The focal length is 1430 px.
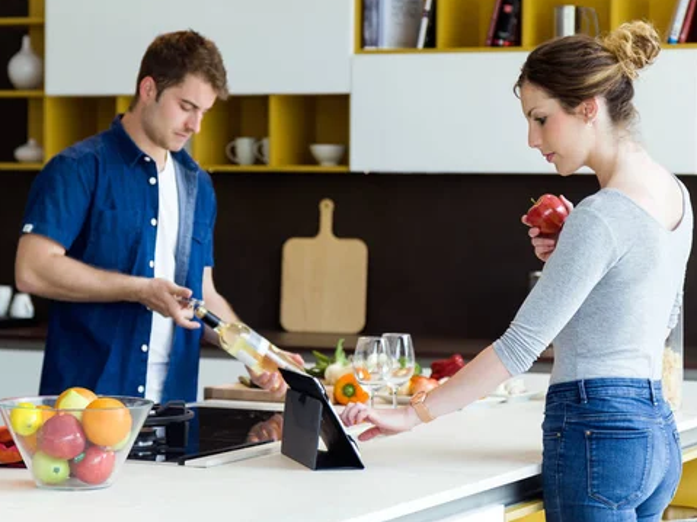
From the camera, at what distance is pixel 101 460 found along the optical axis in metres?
2.19

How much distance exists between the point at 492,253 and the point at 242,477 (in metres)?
3.11

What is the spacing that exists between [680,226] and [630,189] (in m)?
0.13

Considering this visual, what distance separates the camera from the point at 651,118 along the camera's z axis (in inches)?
187

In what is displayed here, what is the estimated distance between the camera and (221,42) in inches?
203

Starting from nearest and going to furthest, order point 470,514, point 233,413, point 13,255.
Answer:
point 470,514
point 233,413
point 13,255

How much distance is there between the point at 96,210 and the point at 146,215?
122mm

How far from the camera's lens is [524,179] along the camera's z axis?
5288mm

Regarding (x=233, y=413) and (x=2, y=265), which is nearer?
(x=233, y=413)

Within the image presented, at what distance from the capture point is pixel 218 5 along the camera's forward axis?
16.9 ft

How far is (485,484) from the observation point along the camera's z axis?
2.36 meters

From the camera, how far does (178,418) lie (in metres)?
2.76

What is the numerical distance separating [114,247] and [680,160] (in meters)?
2.06

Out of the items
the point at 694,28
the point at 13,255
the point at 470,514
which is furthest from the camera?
the point at 13,255

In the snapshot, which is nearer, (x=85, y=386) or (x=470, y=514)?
(x=470, y=514)

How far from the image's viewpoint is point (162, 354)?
360cm

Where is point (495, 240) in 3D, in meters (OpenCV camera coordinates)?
(0.55, -0.08, 5.36)

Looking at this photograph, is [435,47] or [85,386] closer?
[85,386]

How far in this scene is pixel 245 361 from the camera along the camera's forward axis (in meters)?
3.08

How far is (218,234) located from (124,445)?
3.49 meters

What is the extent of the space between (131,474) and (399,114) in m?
2.83

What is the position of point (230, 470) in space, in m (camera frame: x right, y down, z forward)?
(-0.20, 0.36, 2.44)

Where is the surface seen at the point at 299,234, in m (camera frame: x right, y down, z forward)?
(-0.19, -0.10, 5.57)
